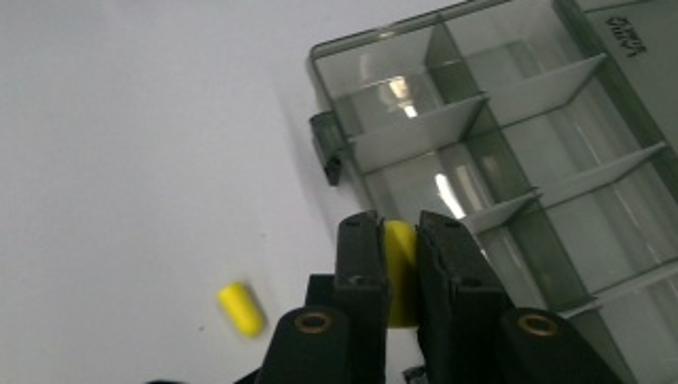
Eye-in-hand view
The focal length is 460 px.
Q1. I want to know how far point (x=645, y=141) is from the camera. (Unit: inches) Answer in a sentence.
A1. From the lens, point (x=645, y=141) is about 8.0 in away.

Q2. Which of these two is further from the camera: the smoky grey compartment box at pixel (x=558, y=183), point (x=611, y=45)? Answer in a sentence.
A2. Between the smoky grey compartment box at pixel (x=558, y=183) and point (x=611, y=45), the more distant from the lens is point (x=611, y=45).

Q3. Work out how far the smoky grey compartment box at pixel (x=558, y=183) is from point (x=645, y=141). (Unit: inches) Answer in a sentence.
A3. Measured point to point, the smoky grey compartment box at pixel (x=558, y=183) and point (x=645, y=141) are 2.1 in apart.

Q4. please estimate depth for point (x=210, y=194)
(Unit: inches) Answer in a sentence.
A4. Point (x=210, y=194) has a depth from the camera of 9.1 in.

